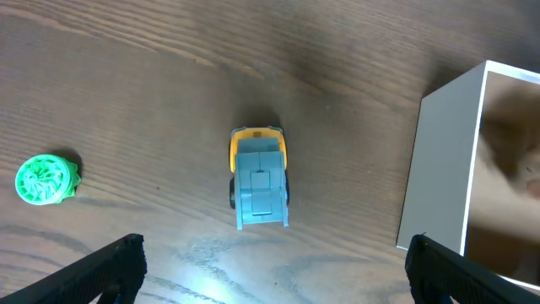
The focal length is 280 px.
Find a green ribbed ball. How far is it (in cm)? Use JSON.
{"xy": [45, 178], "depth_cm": 27.7}
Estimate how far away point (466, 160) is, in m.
0.235
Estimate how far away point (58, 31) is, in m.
0.332
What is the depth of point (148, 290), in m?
0.291
